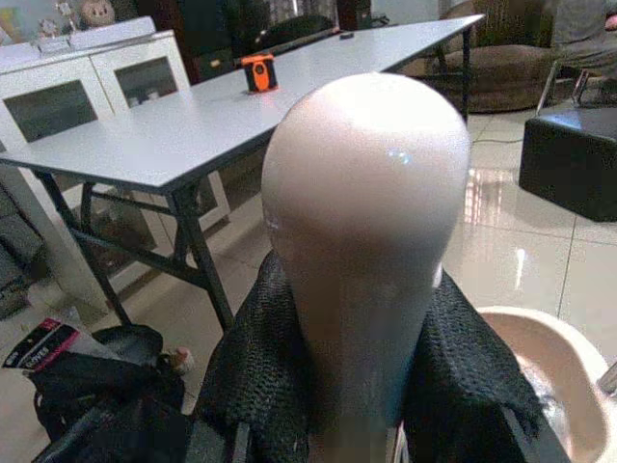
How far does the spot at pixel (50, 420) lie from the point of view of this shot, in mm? The camera is 806 mm from the spot at pixel (50, 420).
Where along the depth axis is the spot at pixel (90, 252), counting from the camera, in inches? 40.6 in.
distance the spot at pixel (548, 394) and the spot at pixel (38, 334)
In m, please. roughly 0.930 m
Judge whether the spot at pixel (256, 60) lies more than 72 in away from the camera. nope
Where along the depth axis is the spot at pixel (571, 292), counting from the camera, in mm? The camera is 1038 mm from the spot at pixel (571, 292).
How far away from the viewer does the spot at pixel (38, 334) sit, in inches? About 32.4 in.
